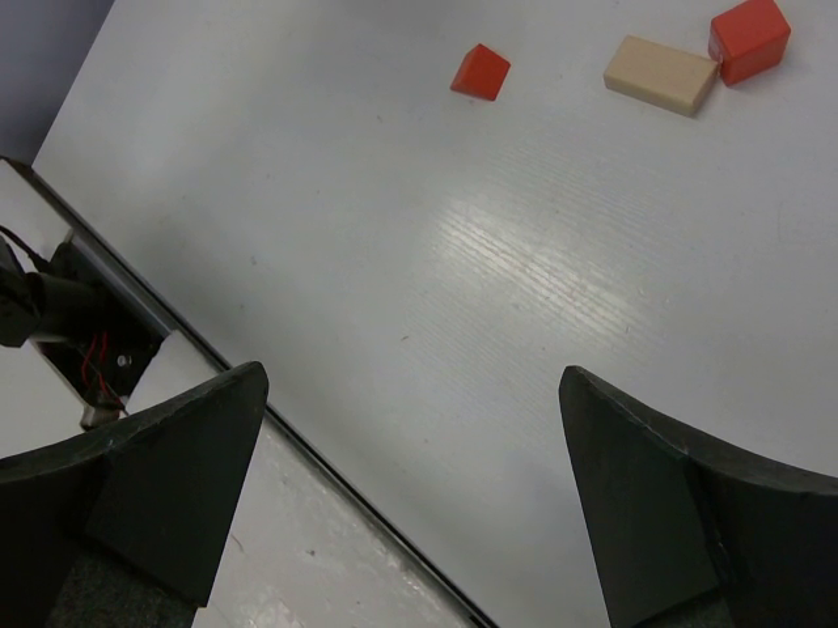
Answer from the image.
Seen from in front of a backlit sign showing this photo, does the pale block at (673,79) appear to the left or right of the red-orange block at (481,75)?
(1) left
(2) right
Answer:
(2) right
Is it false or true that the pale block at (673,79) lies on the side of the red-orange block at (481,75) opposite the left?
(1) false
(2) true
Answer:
(2) true
